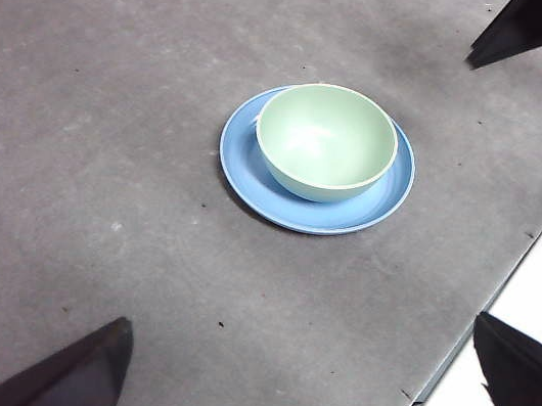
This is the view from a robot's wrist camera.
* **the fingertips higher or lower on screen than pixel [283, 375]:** higher
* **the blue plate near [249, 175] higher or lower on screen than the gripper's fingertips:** higher
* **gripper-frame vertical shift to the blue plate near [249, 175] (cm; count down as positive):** 5
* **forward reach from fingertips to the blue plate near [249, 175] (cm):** 35
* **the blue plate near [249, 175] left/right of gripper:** left
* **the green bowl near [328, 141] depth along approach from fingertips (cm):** 40
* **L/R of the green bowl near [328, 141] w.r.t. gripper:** right
